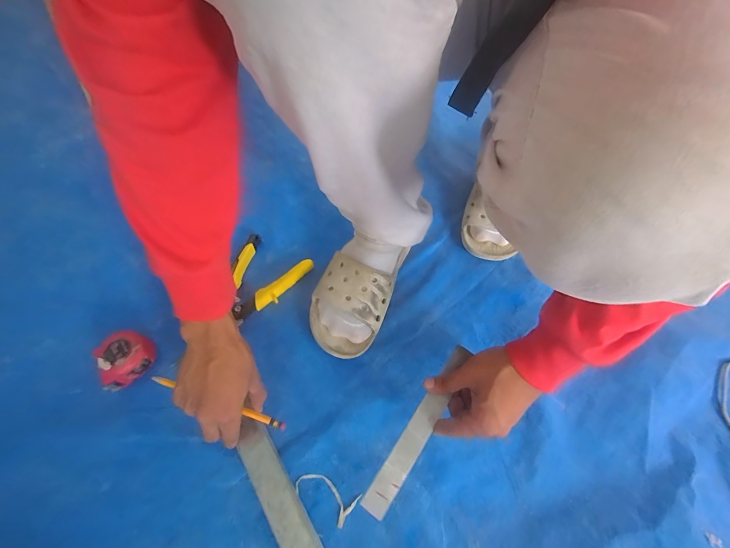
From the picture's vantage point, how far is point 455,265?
57.0 centimetres

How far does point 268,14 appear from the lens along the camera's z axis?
0.16 metres

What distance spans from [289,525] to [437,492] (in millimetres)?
169

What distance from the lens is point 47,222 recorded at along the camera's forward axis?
61.9 cm

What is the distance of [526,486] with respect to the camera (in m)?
0.40

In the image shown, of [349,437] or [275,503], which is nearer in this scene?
[275,503]

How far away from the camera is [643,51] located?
0.519ft

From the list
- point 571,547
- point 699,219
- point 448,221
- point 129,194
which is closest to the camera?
point 699,219

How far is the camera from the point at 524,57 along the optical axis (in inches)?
9.25

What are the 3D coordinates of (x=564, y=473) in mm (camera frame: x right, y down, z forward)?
(235, 234, 403)

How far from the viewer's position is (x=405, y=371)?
1.529 ft

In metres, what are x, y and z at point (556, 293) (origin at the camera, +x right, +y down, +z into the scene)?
(0.188, 0.019, 0.338)

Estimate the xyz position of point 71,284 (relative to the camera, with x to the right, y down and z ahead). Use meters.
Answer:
(-0.474, 0.016, 0.553)

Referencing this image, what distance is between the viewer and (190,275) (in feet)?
1.04

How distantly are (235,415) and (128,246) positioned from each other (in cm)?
39.9

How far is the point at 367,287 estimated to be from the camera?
1.585 ft

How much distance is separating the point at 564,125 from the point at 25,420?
658 mm

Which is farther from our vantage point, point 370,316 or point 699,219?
point 370,316

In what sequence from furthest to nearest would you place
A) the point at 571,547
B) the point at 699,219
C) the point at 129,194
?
the point at 571,547, the point at 129,194, the point at 699,219

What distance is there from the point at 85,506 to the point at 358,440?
32.4 cm

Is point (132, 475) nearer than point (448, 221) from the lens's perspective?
Yes

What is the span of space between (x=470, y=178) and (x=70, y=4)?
0.59 m

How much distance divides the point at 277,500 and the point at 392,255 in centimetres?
33.2
